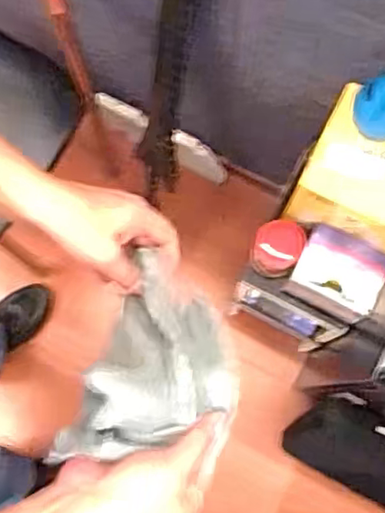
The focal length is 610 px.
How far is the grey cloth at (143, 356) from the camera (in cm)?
48.6
